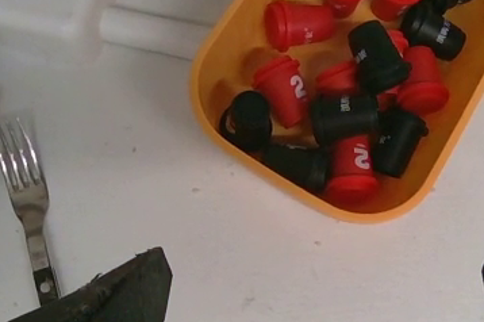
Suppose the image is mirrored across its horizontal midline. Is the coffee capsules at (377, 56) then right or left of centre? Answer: Right.
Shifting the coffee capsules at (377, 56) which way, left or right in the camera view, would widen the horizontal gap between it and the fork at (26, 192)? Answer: Right.
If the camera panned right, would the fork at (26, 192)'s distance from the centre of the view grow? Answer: Yes.
